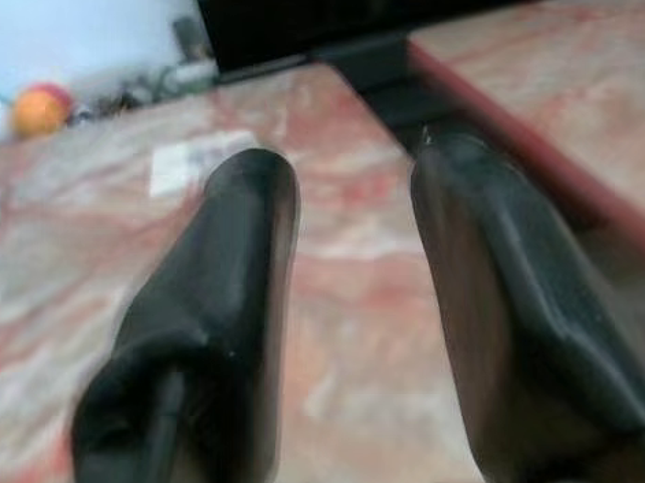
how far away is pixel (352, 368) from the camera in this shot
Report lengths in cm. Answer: 26
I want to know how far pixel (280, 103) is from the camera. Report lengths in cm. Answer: 62
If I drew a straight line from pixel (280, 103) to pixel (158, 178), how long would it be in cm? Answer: 18
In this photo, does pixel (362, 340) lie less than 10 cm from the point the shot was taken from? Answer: Nope.
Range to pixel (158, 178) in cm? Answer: 51
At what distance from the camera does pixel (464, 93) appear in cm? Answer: 53
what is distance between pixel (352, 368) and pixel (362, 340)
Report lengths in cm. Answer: 2
